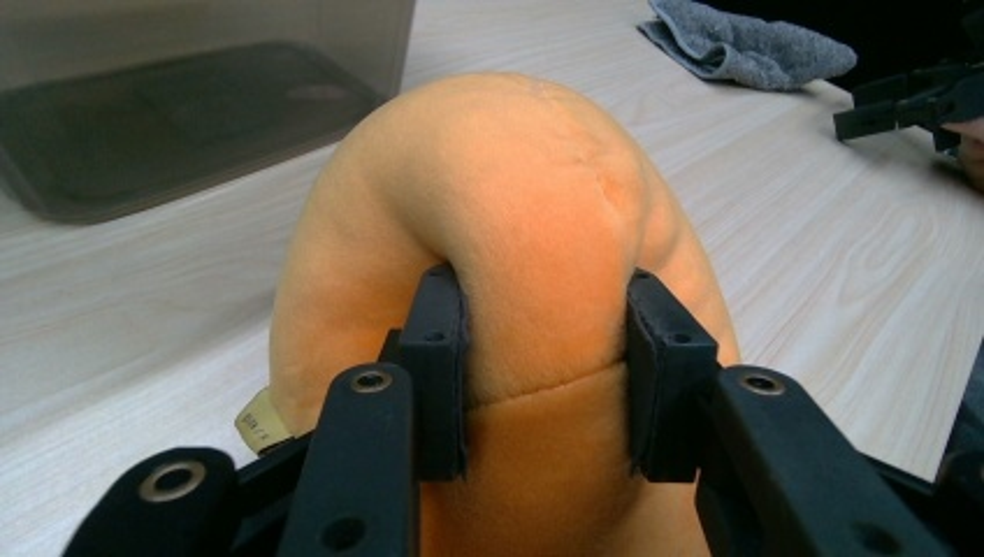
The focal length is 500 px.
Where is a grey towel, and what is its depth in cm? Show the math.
Position in the image: (773, 54)
Edges: (639, 26), (843, 72)
Apparent size = sqrt((843 - 639)^2 + (72 - 26)^2) = 209 px
Real size: about 19.3 cm
Distance from the camera = focal length * real size / apparent size = 500 * 19.3 / 209 = 46.2 cm
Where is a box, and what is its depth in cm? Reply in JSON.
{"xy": [165, 93], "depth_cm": 20.3}
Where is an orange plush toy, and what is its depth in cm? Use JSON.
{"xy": [490, 177], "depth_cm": 8.9}
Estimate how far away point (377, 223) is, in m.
0.10
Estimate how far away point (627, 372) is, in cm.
8.9
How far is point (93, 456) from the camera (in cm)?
15.4
